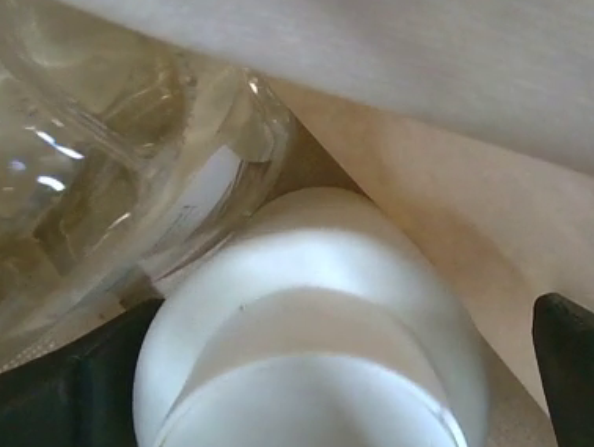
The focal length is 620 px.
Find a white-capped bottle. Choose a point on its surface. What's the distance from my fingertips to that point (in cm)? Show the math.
Where the fingertips would meet: at (351, 305), depth ≈ 15.0 cm
White-capped bottle: at (316, 438), depth ≈ 8.3 cm
Ahead = object depth - fingertip depth = 8.3 - 15.0 = -6.7 cm
Right of the fingertips ≈ -0.4 cm
Down from the fingertips ≈ 1.1 cm
Straight-line distance = √(ahead² + right² + down²) = √((-6.7)² + (-0.4)² + 1.1²) = 6.8 cm
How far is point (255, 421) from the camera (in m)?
0.08
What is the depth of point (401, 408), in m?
0.08
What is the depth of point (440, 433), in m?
0.08
